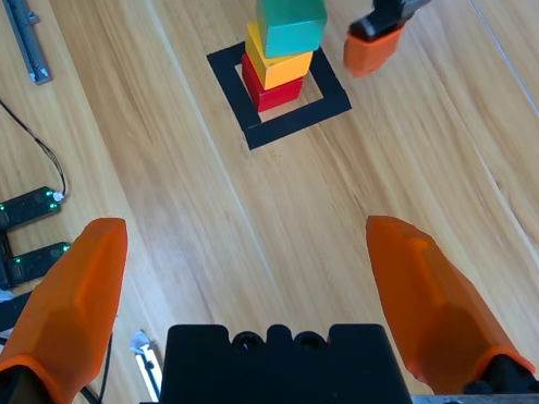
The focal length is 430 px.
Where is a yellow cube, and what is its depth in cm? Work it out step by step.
Position in the image: (276, 71)
Endpoints: (246, 47), (300, 77)
Size in the image = sqrt((300 - 246)^2 + (77 - 47)^2) = 62 px
True size ≈ 5.0 cm
Distance = focal length * true size / size in the image = 430 * 5.0 / 62 = 34.7 cm
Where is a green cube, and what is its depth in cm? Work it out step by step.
Position in the image: (292, 22)
Endpoints: (257, 16), (324, 8)
Size in the image = sqrt((324 - 257)^2 + (16 - 8)^2) = 67 px
True size ≈ 4.4 cm
Distance = focal length * true size / size in the image = 430 * 4.4 / 67 = 28.2 cm
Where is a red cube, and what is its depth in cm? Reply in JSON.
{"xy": [266, 100], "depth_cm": 37.4}
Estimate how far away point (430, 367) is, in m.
0.109
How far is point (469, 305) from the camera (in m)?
0.102
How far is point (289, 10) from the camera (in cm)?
27.7
